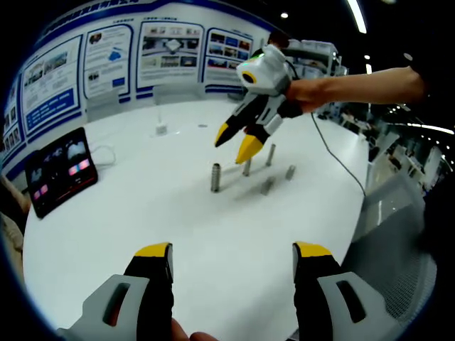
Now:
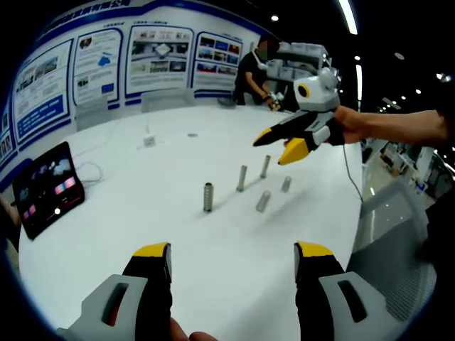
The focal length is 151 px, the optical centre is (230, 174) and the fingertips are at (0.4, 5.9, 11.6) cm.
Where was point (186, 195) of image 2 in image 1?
[195, 177]
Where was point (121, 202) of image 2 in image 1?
[133, 182]
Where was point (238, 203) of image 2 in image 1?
[244, 186]
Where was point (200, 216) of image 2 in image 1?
[208, 195]
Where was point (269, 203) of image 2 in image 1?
[273, 188]
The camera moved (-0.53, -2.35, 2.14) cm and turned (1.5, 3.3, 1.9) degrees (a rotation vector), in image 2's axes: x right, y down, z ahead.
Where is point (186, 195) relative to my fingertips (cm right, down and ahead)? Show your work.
Match in image 1: (195, 177)
Lens distortion: small
Without the rotation = (195, 177) rotated by (-1.5, -3.3, -1.9) degrees = (186, 182)
Parallax in y = 182 - 195 = -13 px
Pixels from centre = 182 - 174 = 8 px
Depth = (focal length · move down - pixels from centre · move ahead) / parallax = (151 · (-2.35) - 8 · 2.14) / (-13) = (-354.85 - 17.12) / (-13) = -371.97 / (-13) = 28.6 cm
Right of the camera ≈ -8.6 cm
Down from the camera ≈ 4.2 cm
Offset = (right, down, depth) - fingertips = (-8.6, 4.2, 28.6) - (0.4, 5.9, 11.6) = (-9.0, -1.7, 17.0) cm
Would closing now pinch that exact spot? no
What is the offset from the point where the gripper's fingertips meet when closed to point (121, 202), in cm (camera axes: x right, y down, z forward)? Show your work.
Match in image 1: (133, 182)
Lens distortion: too large to triangulate
Depth by eye ≈ 23.5 cm
Right of the camera ≈ -21.1 cm
Down from the camera ≈ 5.4 cm
Offset = (right, down, depth) - fingertips = (-21.1, 5.4, 23.5) - (0.4, 5.9, 11.6) = (-21.5, -0.5, 11.9) cm
Would closing now pinch that exact spot? no
